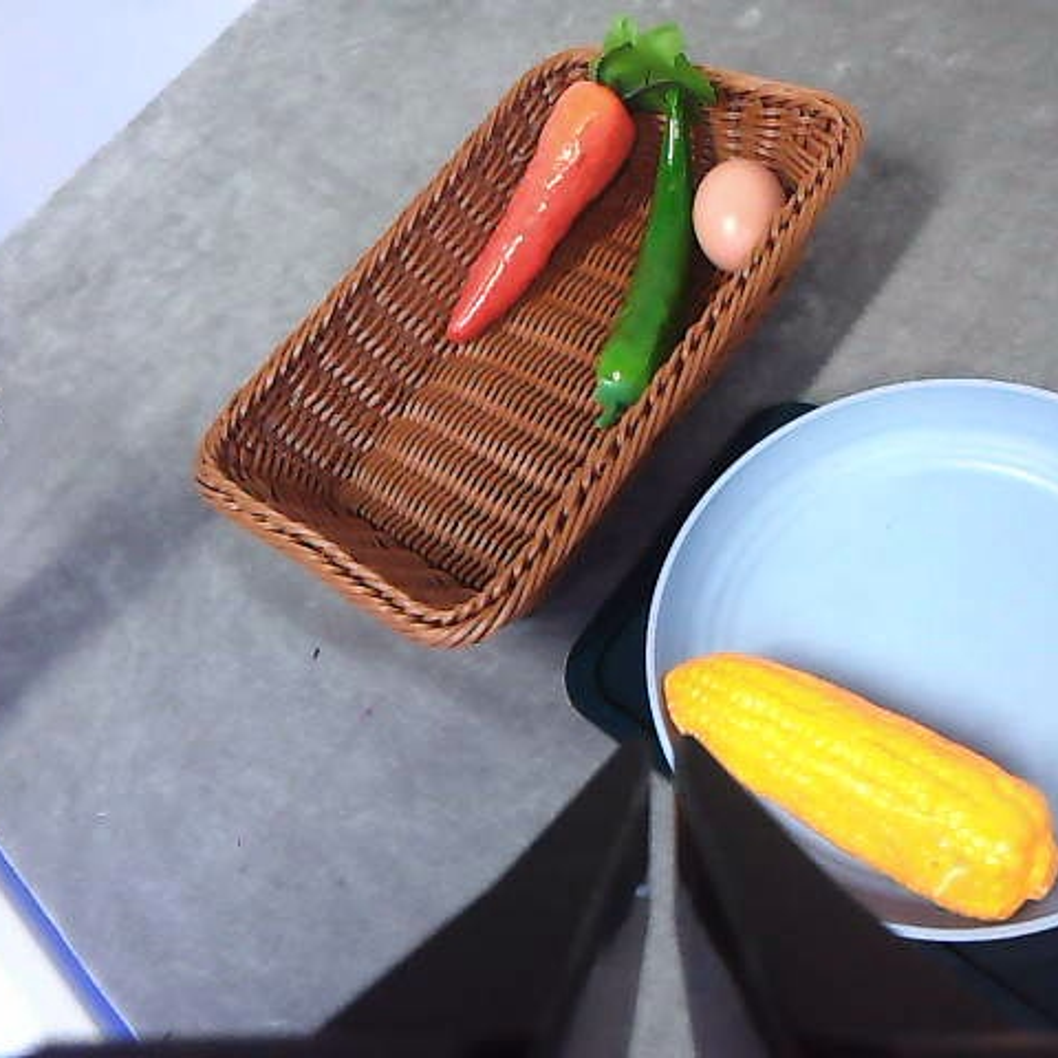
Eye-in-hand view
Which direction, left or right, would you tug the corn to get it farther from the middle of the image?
Right
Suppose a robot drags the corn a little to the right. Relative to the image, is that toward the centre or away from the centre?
Away from the centre
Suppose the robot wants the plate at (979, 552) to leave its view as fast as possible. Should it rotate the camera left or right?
Left
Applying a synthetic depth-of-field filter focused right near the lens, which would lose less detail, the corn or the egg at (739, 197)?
The corn
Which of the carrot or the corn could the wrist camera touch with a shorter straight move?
The corn
